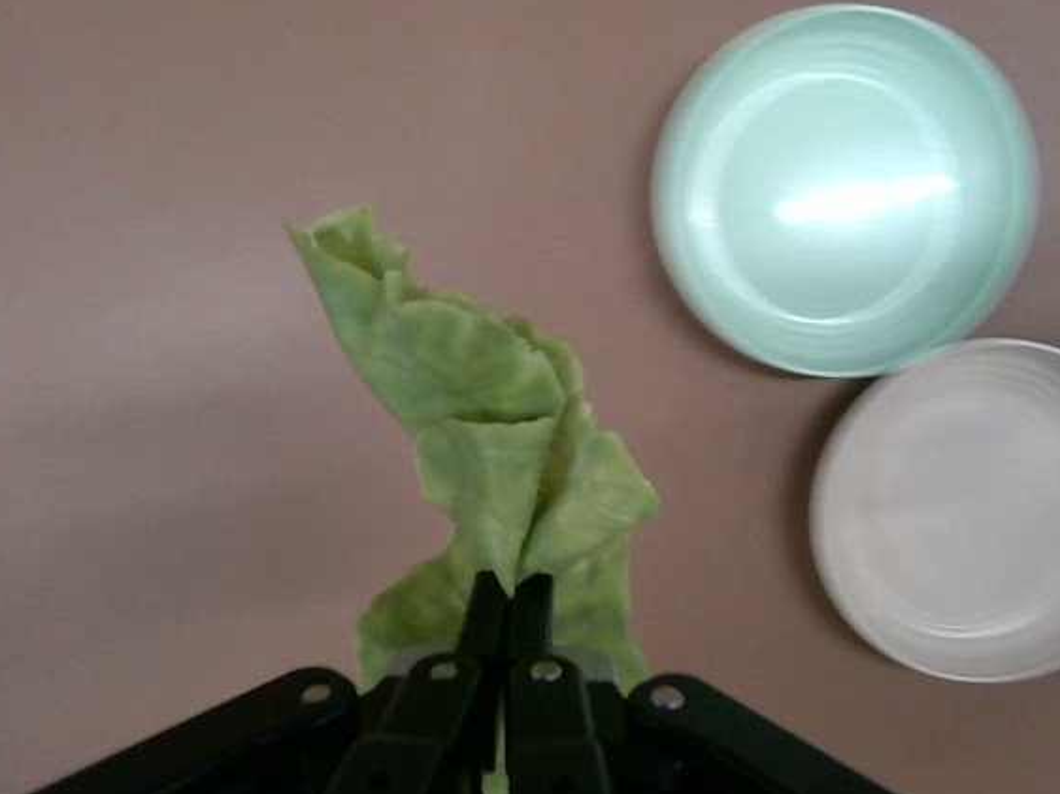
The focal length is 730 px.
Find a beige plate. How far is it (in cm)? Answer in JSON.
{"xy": [987, 515], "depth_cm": 42.7}
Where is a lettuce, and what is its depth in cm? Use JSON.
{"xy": [487, 438], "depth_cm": 14.4}
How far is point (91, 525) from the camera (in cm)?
44.2
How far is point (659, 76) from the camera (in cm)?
41.2
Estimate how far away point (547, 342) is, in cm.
15.7
